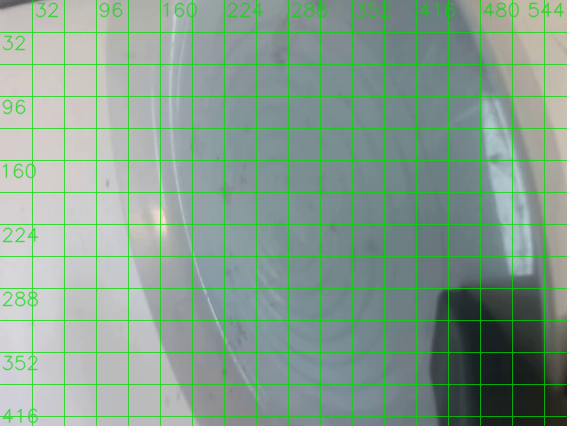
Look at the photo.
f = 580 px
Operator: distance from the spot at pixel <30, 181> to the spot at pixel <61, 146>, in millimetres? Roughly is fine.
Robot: approx. 48 mm
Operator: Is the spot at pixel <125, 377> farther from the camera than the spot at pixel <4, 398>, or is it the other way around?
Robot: the spot at pixel <4, 398>
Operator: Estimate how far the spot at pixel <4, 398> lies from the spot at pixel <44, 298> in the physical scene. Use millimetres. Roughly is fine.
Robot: approx. 110 mm
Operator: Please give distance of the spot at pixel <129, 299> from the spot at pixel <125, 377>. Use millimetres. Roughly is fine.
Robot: approx. 49 mm
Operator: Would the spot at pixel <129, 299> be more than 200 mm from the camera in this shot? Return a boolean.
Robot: true
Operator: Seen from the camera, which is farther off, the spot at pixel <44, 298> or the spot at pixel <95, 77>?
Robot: the spot at pixel <44, 298>
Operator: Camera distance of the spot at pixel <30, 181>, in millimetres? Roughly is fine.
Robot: approx. 417 mm
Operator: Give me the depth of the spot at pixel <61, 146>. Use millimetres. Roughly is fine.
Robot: approx. 389 mm
